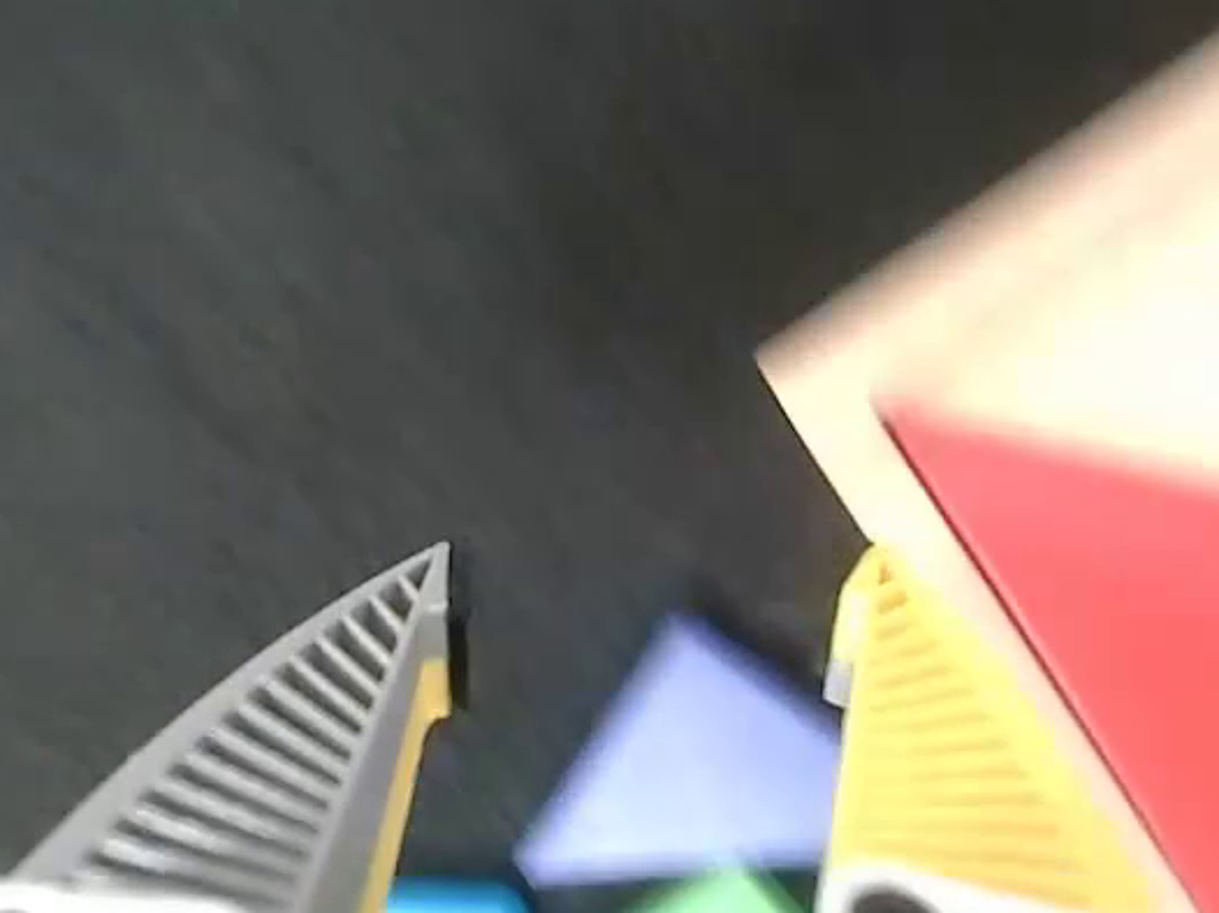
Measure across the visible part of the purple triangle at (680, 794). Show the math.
Real size ~ 3.4 cm
Edges: (592, 736), (790, 866)
Size in pixels = sqrt((790 - 592)**2 + (866 - 736)**2) = 237 px
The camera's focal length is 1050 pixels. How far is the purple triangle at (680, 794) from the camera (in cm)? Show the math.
Distance from the camera = focal length * real size / size in pixels = 1050 * 3.4 / 237 = 15.1 cm
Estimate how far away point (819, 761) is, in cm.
15.2
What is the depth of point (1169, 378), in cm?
13.3
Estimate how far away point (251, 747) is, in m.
0.09
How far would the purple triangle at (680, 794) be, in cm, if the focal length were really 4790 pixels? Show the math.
Distance from the camera = focal length * real size / size in pixels = 4790 * 3.4 / 237 = 68.7 cm
